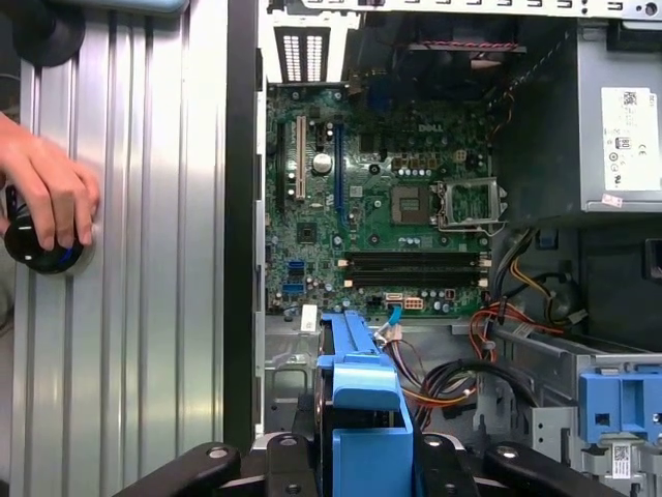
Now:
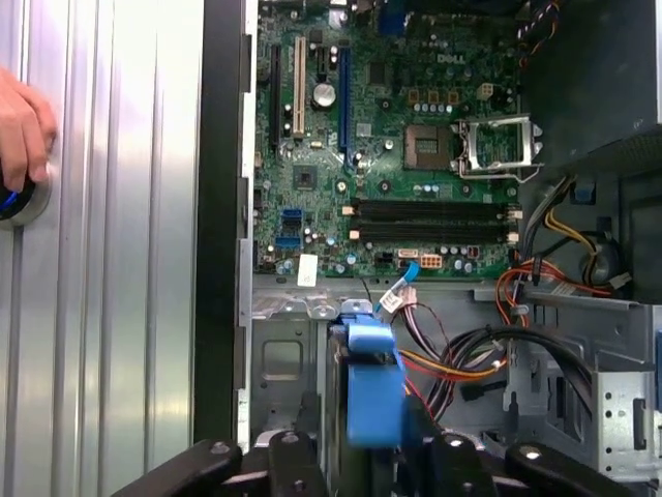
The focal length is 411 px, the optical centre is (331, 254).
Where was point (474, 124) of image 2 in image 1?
[450, 185]
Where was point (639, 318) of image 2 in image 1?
[568, 364]
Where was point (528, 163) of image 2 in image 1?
[495, 220]
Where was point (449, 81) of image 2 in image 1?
[429, 147]
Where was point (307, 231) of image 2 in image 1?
[309, 280]
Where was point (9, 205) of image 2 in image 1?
[65, 261]
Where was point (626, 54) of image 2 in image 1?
[561, 148]
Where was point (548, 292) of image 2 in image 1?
[511, 332]
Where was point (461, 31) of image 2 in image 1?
[439, 103]
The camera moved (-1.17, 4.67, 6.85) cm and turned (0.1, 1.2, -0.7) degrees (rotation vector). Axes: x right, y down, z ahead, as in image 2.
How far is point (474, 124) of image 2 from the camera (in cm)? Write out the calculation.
In image 1: (450, 185)
Lens distortion: small
Without the rotation = (450, 185) rotated by (-0.1, -1.2, 0.7) degrees = (442, 188)
Parallax in y = 188 - 124 = 64 px
Pixels from centre = 188 - 254 = -66 px
Depth = (focal length · move down - pixels from centre · move ahead) / parallax = (411 · 4.67 - (-66) · 6.85) / 64 = (1919.37 - (-452.1)) / 64 = 2371.47 / 64 = 37.1 cm
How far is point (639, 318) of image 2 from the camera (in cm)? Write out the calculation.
In image 1: (568, 364)
Lens distortion: small
Without the rotation = (568, 364) rotated by (-0.1, -1.2, 0.7) degrees = (555, 366)
Parallax in x = 555 - 639 = -84 px
Pixels from centre = 555 - 331 = 224 px
Depth = (focal length · move right - pixels from centre · move ahead) / parallax = (411 · (-1.17) - 224 · 6.85) / (-84) = (-480.87 - 1534.4) / (-84) = -2015.27 / (-84) = 24.0 cm
